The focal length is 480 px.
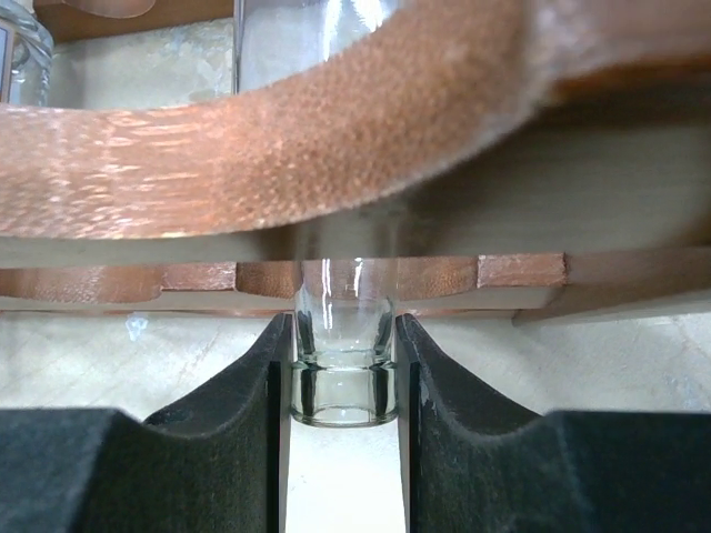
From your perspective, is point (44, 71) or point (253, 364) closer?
point (253, 364)

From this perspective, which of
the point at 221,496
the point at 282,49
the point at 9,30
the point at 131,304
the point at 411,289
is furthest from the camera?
the point at 9,30

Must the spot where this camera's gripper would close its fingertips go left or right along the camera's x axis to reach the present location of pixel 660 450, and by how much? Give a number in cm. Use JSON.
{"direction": "right", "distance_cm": 2.4}

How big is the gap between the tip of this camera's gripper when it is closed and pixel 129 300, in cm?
8.2

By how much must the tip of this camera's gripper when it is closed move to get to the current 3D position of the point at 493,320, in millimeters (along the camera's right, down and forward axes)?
(80, 13, 121)

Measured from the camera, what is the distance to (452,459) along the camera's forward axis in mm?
69

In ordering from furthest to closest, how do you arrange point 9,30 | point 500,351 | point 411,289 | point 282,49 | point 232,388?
point 9,30, point 500,351, point 411,289, point 282,49, point 232,388

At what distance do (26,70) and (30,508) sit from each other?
393 millimetres

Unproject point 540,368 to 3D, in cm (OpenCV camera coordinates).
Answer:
(10.1, 5.6, 26.3)

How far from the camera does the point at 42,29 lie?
334 mm

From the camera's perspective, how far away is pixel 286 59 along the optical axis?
11.8 cm

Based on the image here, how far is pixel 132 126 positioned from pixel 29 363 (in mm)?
359

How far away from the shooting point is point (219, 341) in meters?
0.306

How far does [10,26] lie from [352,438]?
13.38 inches

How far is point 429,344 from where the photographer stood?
0.113 metres

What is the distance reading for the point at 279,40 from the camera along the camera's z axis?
0.120 m

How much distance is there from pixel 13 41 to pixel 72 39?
0.050 metres

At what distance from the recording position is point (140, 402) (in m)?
0.313

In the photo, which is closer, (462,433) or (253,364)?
(462,433)

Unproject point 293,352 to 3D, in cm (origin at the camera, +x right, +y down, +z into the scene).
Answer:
(-1.7, 2.4, 13.2)

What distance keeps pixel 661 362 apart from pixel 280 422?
8.91 inches

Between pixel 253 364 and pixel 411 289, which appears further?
pixel 411 289

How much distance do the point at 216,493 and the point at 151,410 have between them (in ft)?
0.929

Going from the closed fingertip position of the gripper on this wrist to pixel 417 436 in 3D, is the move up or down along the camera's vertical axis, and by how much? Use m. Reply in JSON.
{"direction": "down", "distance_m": 0.020}

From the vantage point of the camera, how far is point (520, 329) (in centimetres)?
26.7

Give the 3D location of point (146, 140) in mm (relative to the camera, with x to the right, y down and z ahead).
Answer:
(-24, -14, 55)

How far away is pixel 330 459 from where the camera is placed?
0.281 meters
